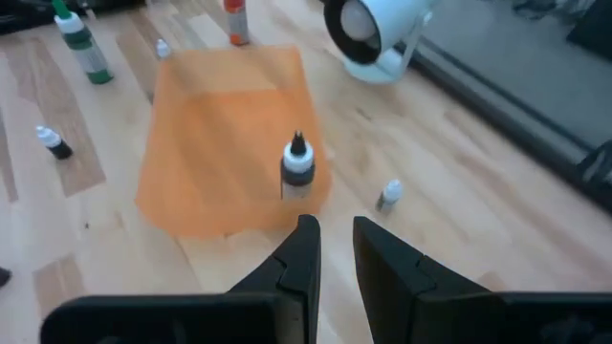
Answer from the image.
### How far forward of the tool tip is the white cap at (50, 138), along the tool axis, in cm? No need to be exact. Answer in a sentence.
The approach-axis offset between the TCP and the white cap at (50, 138) is 26 cm.

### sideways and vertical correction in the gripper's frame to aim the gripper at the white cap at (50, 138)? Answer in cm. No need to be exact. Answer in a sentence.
In the gripper's frame, pointing the fingers straight at the white cap at (50, 138) calls for a shift of 32 cm left and 3 cm down.

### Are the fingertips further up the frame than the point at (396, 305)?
Yes.

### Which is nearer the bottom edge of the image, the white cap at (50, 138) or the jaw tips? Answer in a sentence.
The jaw tips are closer to the bottom edge than the white cap at (50, 138).

